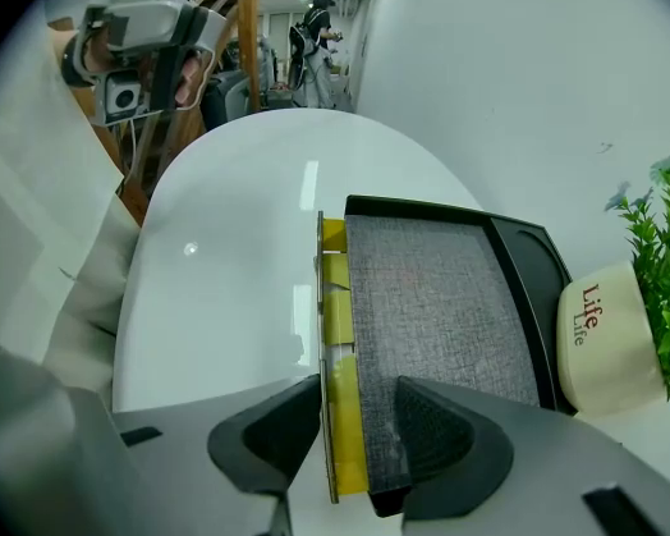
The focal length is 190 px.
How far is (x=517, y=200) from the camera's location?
23.4 cm

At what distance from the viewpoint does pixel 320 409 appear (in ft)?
0.286

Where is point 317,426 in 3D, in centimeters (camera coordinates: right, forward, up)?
(-1.2, 8.4, -8.3)

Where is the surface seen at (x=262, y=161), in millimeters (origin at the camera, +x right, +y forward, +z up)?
(-126, 309, 181)

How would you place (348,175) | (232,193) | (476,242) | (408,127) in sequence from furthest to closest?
(408,127) > (348,175) > (232,193) > (476,242)

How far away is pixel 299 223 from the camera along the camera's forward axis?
24.0 cm

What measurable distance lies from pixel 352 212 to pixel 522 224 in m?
0.195

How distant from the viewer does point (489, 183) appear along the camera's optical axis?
29.6 cm

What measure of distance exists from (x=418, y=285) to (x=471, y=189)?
36.5 centimetres

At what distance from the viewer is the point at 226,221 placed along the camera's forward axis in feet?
0.776

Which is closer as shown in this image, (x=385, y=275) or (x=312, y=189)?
(x=385, y=275)

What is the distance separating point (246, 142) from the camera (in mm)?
346

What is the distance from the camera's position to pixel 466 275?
0.137 m

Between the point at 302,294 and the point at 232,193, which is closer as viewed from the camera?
the point at 302,294

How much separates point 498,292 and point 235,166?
40.0 centimetres

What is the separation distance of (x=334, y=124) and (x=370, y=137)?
0.311 ft

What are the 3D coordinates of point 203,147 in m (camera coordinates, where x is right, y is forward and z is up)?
(-0.278, 0.341, 0.251)

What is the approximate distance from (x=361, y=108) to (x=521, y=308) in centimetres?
201.8

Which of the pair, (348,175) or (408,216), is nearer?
(408,216)

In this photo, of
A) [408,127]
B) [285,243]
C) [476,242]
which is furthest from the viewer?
[408,127]

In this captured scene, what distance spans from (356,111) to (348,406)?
7.699 feet

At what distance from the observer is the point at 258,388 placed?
5.71 inches

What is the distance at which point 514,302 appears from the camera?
4.88 inches
